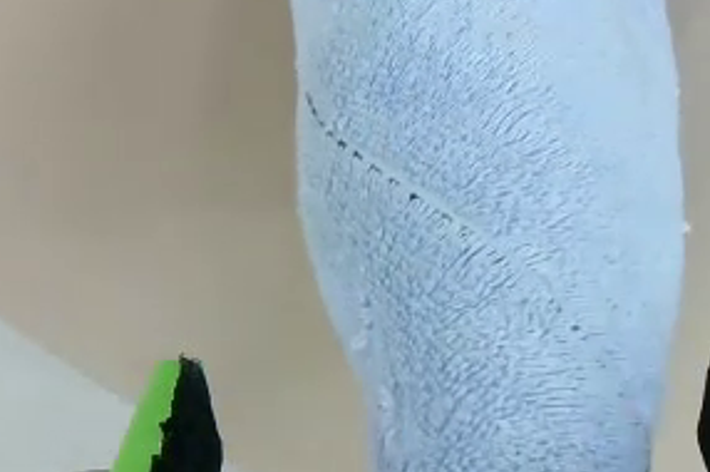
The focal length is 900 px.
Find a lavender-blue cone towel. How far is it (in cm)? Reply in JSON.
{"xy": [490, 98], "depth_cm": 13.7}
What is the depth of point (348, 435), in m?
0.327
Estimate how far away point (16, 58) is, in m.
0.262
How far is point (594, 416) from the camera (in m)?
0.123
